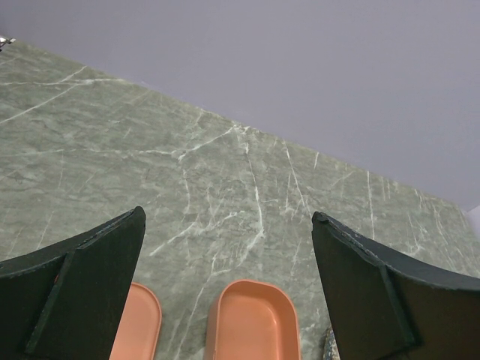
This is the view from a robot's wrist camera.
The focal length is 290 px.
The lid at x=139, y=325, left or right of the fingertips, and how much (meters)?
0.101 left
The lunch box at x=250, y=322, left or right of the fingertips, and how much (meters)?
0.021 right
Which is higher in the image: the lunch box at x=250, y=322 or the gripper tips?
the gripper tips
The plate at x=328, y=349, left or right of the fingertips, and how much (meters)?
0.119 right
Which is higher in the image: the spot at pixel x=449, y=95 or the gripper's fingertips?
the spot at pixel x=449, y=95
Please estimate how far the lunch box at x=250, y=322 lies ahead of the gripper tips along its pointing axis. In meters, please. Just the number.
0.016
